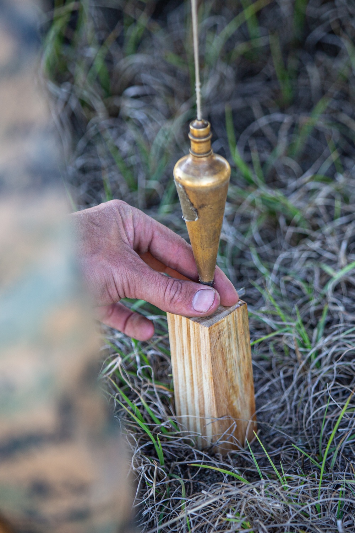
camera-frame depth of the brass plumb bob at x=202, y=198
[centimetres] 56.9cm
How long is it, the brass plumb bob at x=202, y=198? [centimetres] 11.7cm
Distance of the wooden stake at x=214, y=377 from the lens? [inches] 25.7in
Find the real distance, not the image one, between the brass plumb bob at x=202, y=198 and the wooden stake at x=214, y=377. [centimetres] 16.3cm
